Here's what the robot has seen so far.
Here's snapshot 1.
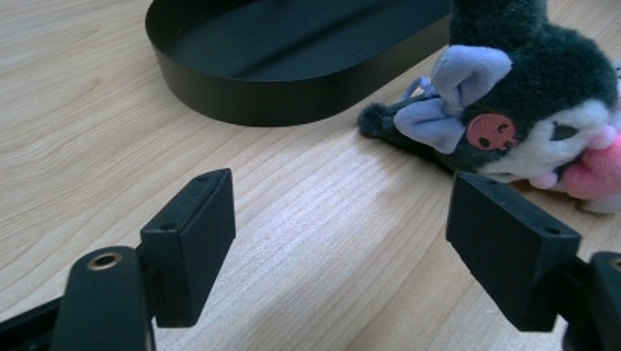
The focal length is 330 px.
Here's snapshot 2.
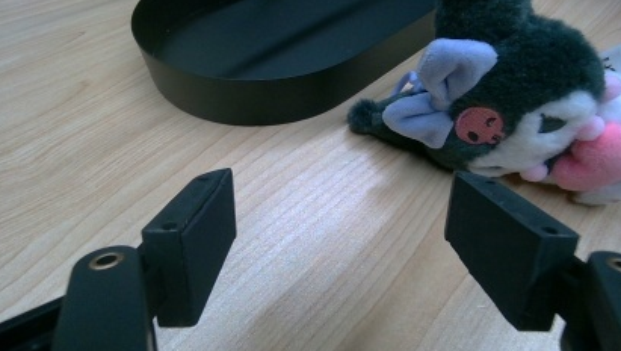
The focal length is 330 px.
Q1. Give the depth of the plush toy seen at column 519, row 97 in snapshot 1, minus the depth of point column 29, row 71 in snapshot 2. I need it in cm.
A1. -9.0 centimetres

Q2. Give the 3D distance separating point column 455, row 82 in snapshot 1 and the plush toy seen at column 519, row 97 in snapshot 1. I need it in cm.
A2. 2.4 centimetres

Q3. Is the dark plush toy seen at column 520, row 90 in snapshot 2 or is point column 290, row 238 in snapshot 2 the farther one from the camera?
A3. point column 290, row 238 in snapshot 2

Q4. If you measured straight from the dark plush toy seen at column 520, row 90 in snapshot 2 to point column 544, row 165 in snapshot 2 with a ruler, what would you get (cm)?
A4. 4.8 centimetres

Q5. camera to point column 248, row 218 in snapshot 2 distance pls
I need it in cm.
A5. 14.8 centimetres

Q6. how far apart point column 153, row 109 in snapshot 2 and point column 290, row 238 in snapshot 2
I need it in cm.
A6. 11.7 centimetres

